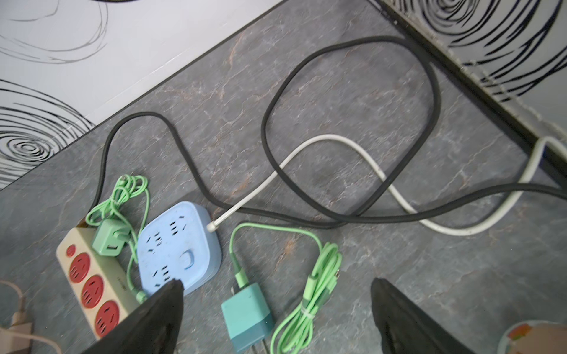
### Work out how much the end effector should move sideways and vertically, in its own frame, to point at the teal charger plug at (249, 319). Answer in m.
0.029 m left / 0.120 m down

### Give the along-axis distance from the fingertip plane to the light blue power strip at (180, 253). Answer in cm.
11.1 cm

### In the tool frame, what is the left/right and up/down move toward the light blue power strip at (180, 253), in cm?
11.8 cm left / 9.7 cm down

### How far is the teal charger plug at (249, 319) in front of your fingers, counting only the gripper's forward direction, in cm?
5.5 cm

